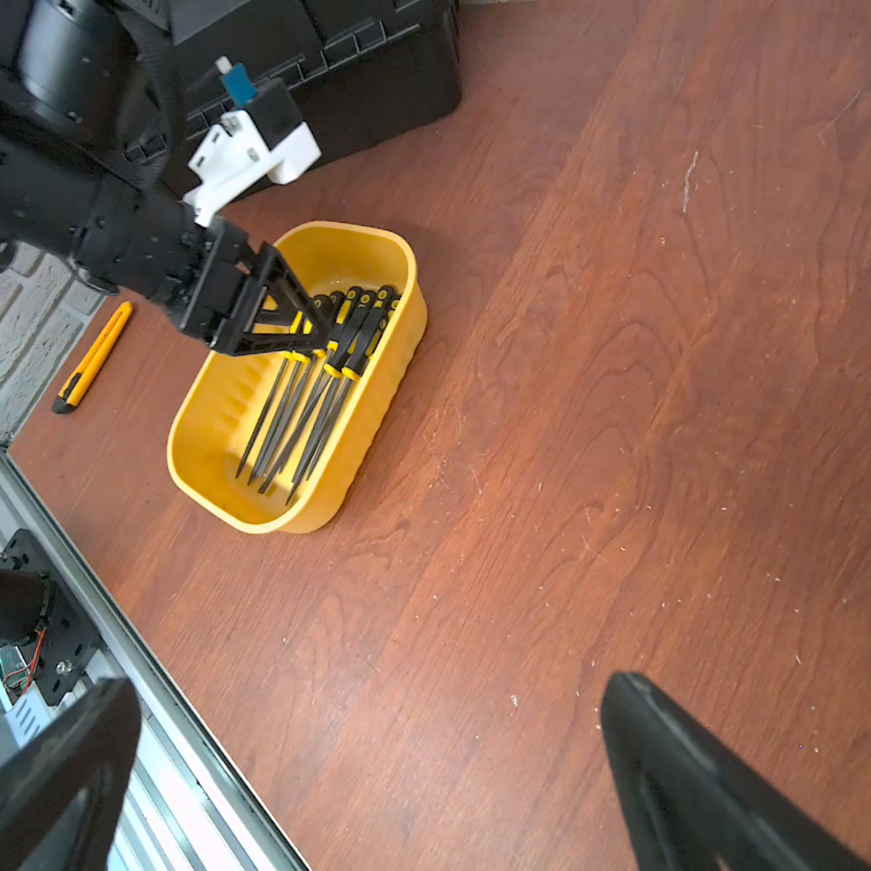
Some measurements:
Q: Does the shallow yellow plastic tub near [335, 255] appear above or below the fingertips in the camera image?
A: In the camera image, the shallow yellow plastic tub near [335, 255] is above the fingertips.
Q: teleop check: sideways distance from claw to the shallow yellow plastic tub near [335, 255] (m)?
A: Roughly 0.039m left for the shallow yellow plastic tub near [335, 255].
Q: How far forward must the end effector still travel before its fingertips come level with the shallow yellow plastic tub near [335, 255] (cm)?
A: Estimated 40.7cm.
